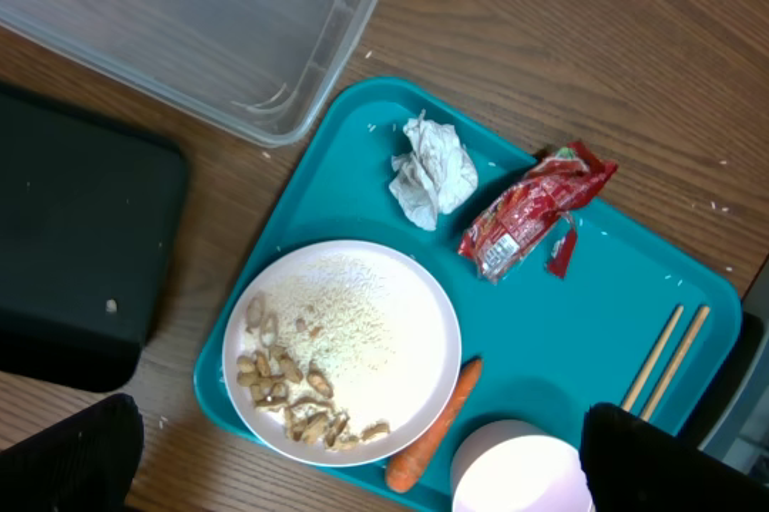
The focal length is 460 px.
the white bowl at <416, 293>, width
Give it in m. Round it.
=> Roughly 0.19 m
